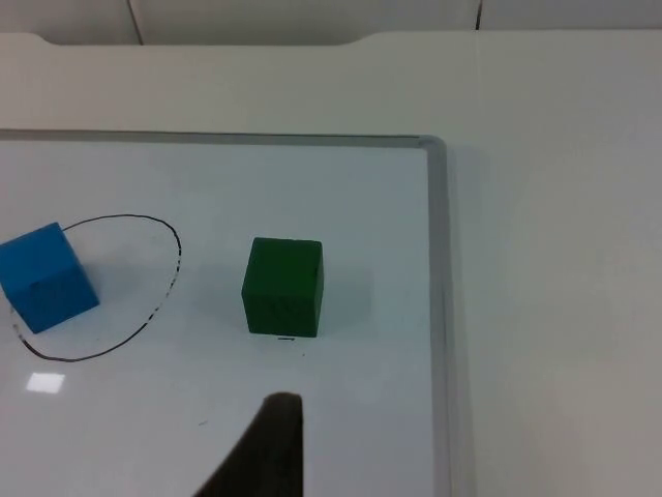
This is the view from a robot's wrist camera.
Not the pixel distance, the real one: how far is the spot at pixel (470, 226) from the spot at pixel (605, 377)? I need it in cm. Roughly is fine.
16 cm

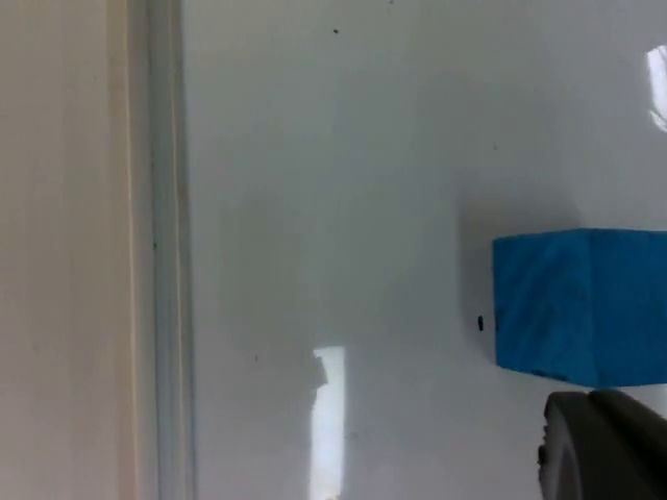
Not the pixel distance, the real one: how far is the spot at pixel (334, 289) from the spot at pixel (281, 407)? I need it in cm. Roughly is fine.
4 cm

